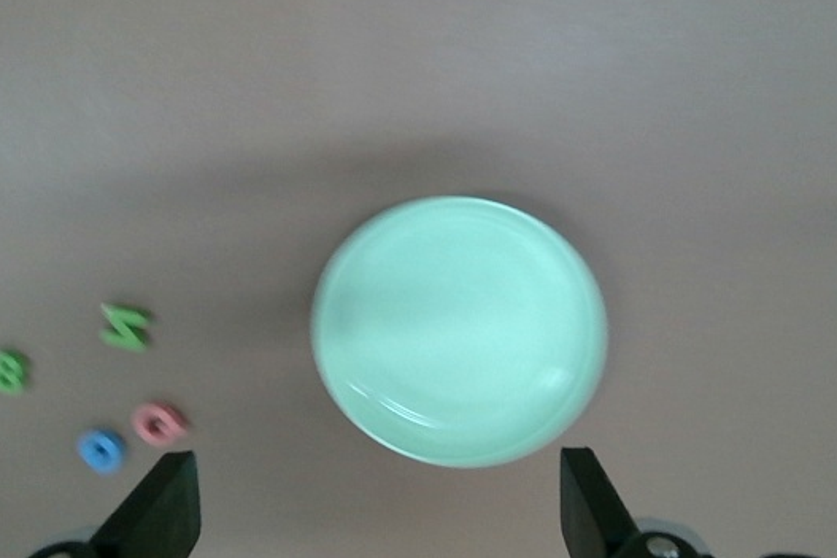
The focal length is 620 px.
Do you know how wide the green plate at (459, 328) is (inches)?
7.9
From this vantage point, how far off is the green plate at (459, 328) (inches)?
17.7
